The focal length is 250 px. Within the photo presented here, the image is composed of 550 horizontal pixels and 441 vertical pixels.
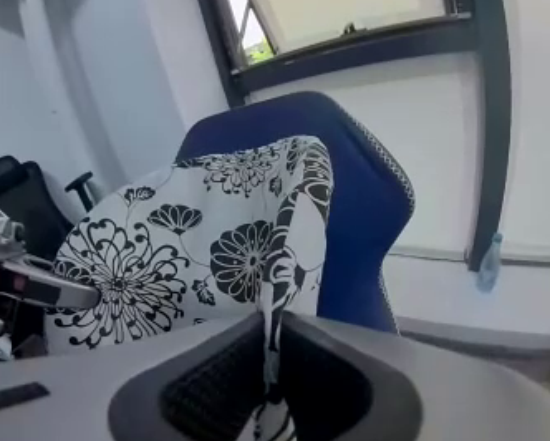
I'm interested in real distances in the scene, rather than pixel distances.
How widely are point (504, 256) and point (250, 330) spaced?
1.061 meters

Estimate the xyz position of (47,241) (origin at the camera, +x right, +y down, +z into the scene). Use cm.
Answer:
(-107.4, 13.2, 95.8)

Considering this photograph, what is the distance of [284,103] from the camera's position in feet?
1.216

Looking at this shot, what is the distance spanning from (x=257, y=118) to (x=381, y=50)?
49.8cm

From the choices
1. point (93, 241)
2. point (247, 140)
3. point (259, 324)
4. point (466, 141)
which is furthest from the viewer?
point (466, 141)

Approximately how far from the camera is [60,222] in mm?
1005

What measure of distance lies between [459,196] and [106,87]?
1439mm

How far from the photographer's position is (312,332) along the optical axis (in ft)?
0.318

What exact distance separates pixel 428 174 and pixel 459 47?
1.375 ft

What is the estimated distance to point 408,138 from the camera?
73.1 cm

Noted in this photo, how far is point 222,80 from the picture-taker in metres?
0.850

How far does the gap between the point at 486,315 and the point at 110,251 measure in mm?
950

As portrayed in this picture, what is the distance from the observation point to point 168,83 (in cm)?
69.0

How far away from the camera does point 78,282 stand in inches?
8.49

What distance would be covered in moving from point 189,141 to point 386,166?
331 millimetres

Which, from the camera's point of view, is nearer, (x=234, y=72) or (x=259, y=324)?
(x=259, y=324)

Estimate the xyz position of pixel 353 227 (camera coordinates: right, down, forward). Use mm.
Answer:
(118, 13, 368)

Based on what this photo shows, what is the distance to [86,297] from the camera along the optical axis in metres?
0.216

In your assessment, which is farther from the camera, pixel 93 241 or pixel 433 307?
pixel 433 307

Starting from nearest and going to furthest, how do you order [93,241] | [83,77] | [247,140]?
[93,241]
[247,140]
[83,77]

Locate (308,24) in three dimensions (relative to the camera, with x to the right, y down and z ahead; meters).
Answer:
(0.136, -0.778, 0.811)

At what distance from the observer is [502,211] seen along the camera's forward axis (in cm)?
65.4
